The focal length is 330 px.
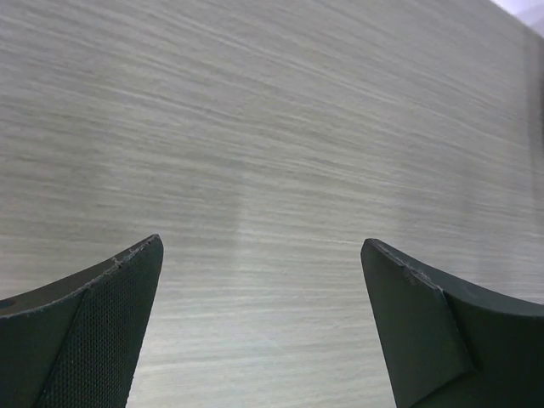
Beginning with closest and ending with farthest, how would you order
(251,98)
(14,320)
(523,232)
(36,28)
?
(14,320) < (36,28) < (251,98) < (523,232)

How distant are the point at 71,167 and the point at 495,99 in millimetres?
524

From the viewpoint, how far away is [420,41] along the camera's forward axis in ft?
1.303

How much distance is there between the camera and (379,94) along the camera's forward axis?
0.360 m

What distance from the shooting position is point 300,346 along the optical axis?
29.7 cm

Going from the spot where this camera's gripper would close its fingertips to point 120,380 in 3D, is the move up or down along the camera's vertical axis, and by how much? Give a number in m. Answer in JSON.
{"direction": "down", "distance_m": 0.038}

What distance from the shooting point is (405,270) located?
0.350 feet

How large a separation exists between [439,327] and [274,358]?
0.740 feet

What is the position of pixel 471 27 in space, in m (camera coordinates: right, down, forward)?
(0.269, -0.242, 0.447)

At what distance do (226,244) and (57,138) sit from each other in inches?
5.54

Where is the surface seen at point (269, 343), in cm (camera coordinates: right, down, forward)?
(-0.3, 11.7, 28.3)

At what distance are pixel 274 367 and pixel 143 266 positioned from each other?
20.2 centimetres

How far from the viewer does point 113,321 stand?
0.333 feet

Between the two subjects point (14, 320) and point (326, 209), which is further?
point (326, 209)

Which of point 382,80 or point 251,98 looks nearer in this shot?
point 251,98

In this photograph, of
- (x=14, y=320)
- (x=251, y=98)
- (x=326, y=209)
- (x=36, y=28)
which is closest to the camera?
(x=14, y=320)

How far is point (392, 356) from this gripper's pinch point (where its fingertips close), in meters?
0.066

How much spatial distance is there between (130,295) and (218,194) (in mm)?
162

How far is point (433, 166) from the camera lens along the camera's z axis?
1.293 feet

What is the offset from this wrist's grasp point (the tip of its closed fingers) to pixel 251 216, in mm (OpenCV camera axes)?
(-15, -9, 134)

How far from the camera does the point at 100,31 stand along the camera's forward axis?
0.783 ft

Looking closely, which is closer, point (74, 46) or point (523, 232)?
point (74, 46)

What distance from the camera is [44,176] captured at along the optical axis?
0.714ft

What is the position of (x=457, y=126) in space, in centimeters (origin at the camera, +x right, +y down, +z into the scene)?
(23.5, -10.1, 42.0)

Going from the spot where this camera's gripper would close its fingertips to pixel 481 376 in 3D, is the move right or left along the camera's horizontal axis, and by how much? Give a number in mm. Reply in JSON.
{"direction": "right", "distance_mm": 48}

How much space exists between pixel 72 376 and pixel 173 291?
0.174 m

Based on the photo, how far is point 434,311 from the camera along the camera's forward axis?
88mm
